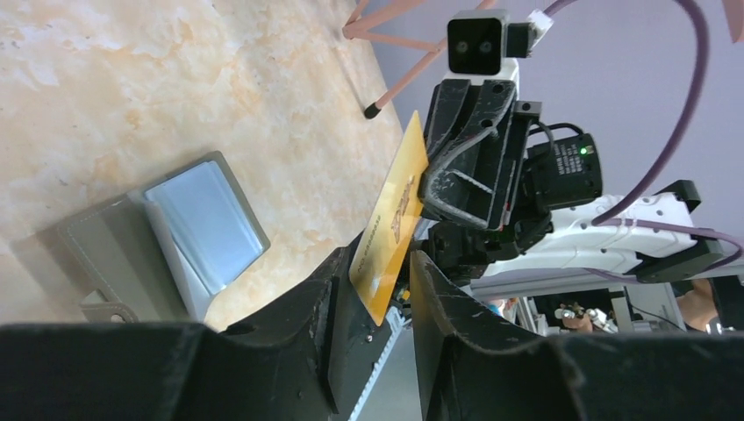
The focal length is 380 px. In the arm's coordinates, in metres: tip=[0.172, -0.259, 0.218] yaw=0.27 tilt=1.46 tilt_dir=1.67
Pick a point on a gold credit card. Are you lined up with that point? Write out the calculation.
Gold credit card: pixel (389, 231)
Where the gripper would land, going straight down: (364, 262)
Offset right in the picture ≈ 0.012 m
Offset up in the picture ≈ 0.017 m
Picture right, in the arm's axes = (cos(yaw), sin(yaw)) = (cos(0.27), sin(0.27)) = (0.964, 0.267)
Picture up, in the arm's axes = (-sin(yaw), cos(yaw)) = (-0.267, 0.964)
Move = offset right × picture right + offset up × picture up = 0.012 × (0.964, 0.267) + 0.017 × (-0.267, 0.964) = (0.007, 0.020) m
Goal = tip + move = (0.172, -0.259) + (0.007, 0.020) = (0.179, -0.239) m
Length of the move = √(0.007² + 0.020²) = 0.021 m
Lined up (within 0.02 m)? 0.021 ≥ 0.02, so no
